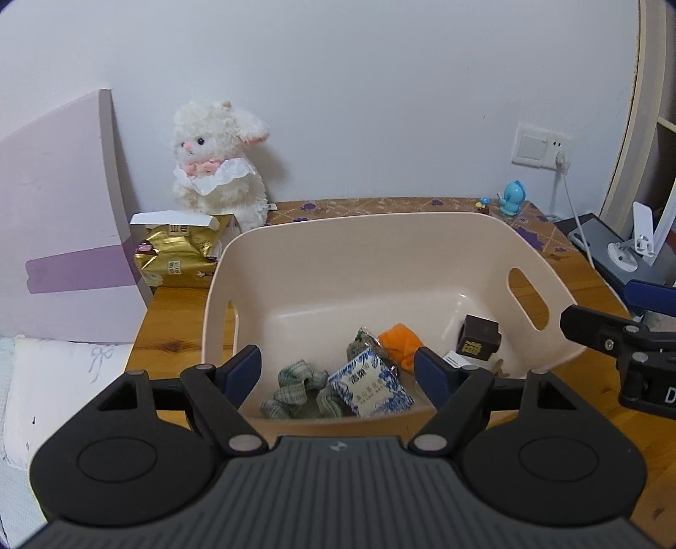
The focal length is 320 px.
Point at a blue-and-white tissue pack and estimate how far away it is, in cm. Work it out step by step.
Location: (372, 384)
Opposite edges: (350, 408), (394, 372)
Apparent size = sqrt((394 - 350)**2 + (408 - 372)**2) = 57 px
Physical size ~ 4.8 cm
Depth = focal length * physical size / apparent size = 320 * 4.8 / 57 = 26.9 cm
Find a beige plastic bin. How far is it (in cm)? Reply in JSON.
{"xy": [422, 224], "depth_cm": 32.9}
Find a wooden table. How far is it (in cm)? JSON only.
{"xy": [177, 313], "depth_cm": 37.3}
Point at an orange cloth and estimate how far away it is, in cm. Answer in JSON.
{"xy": [399, 342], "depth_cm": 30.3}
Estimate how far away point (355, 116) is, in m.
0.503
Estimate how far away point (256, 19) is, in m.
0.368
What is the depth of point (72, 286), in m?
0.512
